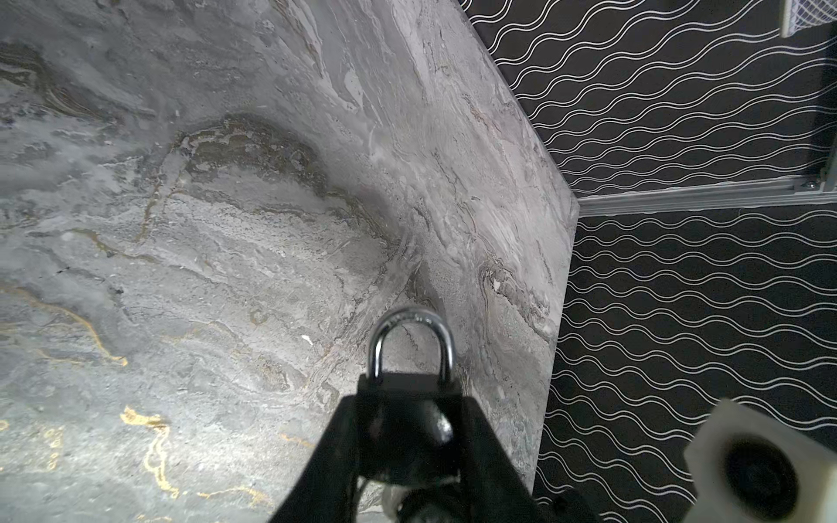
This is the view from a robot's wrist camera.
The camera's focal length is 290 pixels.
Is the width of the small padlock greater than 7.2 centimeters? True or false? False.
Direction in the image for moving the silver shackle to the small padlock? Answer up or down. Down.
